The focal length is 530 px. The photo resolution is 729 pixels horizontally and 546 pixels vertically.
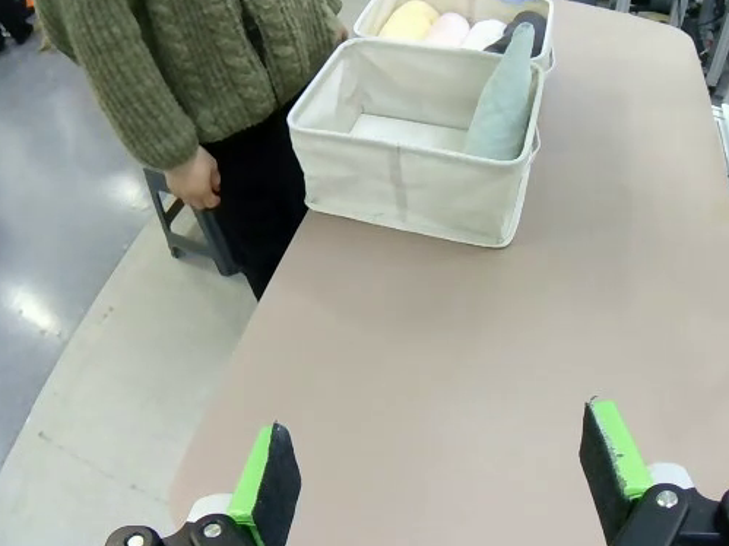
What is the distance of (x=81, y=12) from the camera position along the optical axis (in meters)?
0.501

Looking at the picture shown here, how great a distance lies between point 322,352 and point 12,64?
3825 millimetres

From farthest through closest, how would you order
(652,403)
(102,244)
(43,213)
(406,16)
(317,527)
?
1. (43,213)
2. (102,244)
3. (406,16)
4. (652,403)
5. (317,527)

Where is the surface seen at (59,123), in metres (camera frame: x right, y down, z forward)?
(-1.642, -0.801, 2.444)

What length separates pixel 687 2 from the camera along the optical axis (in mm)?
2206

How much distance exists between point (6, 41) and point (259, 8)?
4.005 meters

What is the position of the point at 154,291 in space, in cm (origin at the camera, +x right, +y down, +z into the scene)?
(-72.4, 6.2, 172.8)

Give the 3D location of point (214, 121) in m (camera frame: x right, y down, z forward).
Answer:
(-0.212, -0.212, 0.705)

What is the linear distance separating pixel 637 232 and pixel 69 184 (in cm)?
228.9

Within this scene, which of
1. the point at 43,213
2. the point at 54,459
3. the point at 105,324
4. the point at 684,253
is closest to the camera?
the point at 684,253

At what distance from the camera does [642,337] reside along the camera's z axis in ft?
1.804

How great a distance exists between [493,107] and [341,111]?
0.747ft

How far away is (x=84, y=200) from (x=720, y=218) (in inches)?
88.10

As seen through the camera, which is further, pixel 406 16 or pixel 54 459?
pixel 54 459

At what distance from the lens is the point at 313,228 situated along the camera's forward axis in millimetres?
678

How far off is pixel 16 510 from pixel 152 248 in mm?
1044

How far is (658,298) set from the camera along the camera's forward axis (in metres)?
0.577

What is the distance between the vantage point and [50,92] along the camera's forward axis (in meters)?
2.655

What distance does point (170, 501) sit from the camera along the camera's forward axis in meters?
0.489

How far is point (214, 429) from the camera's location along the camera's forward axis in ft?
1.745

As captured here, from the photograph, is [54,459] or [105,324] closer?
[54,459]

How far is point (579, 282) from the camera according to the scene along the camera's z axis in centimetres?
60.0
